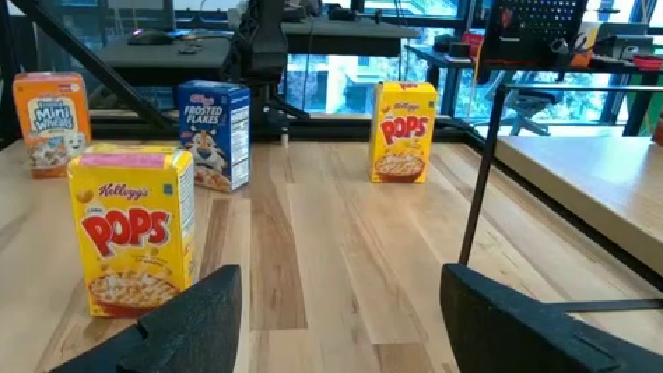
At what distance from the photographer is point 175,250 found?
12.22 inches

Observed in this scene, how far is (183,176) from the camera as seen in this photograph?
302 mm

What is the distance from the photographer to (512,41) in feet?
7.622

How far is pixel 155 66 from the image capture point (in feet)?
3.381

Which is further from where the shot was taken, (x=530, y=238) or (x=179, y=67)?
(x=179, y=67)

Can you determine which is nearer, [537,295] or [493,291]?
[493,291]

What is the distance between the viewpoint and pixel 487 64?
7.869ft

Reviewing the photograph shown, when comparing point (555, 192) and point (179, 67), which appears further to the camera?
point (179, 67)

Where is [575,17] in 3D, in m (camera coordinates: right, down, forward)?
(1.197, -0.832, 2.330)

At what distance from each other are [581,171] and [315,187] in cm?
36.4

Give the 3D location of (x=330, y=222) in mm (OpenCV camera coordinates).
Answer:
(-2, 40, 496)

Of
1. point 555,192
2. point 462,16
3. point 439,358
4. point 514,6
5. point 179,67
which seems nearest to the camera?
point 555,192

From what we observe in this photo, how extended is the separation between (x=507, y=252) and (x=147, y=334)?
1.472ft

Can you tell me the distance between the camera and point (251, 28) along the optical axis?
0.651 m

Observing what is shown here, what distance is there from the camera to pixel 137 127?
718 mm

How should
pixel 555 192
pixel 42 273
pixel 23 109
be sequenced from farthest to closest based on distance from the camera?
1. pixel 23 109
2. pixel 42 273
3. pixel 555 192

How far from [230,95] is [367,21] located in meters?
0.904

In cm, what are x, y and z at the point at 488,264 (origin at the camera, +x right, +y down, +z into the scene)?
(14.9, 7.5, 43.9)

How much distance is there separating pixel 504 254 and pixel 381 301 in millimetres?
156

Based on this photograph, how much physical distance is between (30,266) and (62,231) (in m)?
0.064

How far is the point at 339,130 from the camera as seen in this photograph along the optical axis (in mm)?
777

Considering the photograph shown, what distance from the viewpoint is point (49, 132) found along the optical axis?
53.2cm

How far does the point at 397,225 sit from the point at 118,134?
48.0 cm
